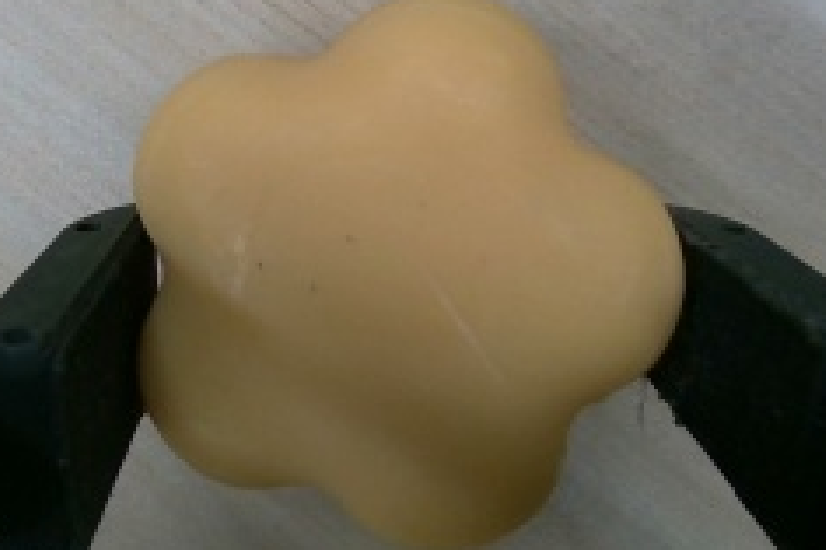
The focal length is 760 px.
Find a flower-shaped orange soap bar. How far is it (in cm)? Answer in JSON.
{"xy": [421, 257], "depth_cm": 7.0}
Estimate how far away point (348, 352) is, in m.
0.071
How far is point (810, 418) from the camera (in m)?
0.067
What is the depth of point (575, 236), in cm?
7.1
